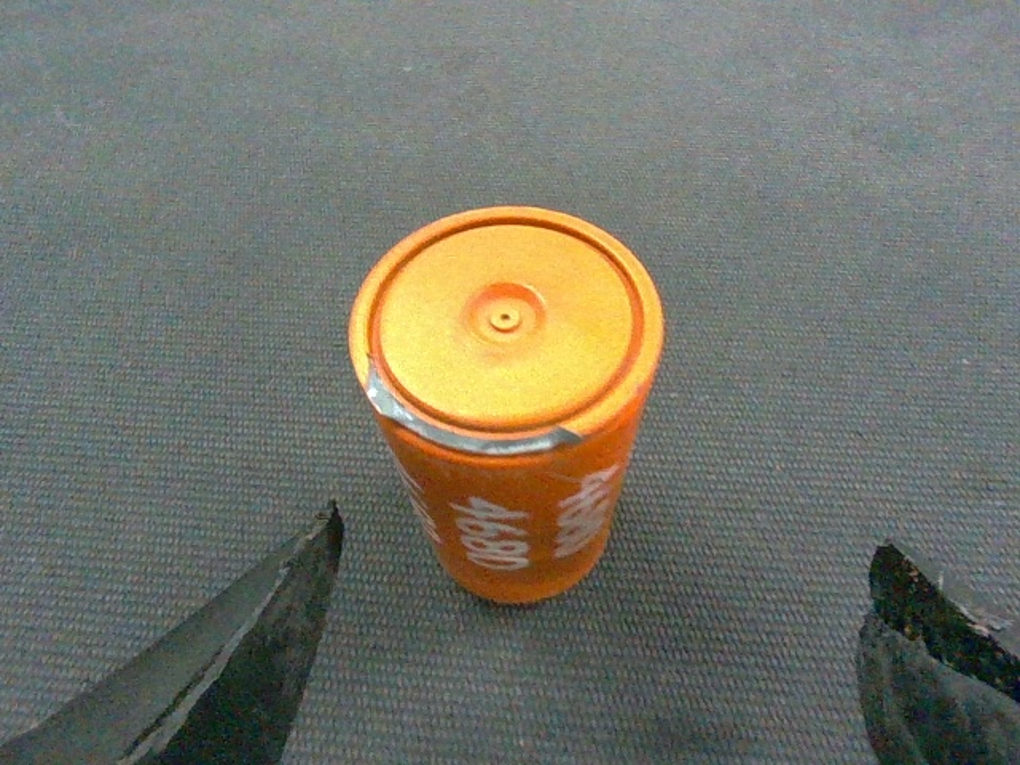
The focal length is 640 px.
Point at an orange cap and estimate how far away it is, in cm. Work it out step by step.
Pixel: (507, 322)
Edges: (351, 321), (662, 321)
Size in pixels = 662 - 351 = 311 px
Physical size ≈ 4.5 cm
Distance = focal length · physical size / size in pixels = 640 · 4.5 / 311 = 9.3 cm
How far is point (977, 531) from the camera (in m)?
0.162
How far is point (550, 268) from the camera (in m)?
0.099
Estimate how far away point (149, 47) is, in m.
0.303
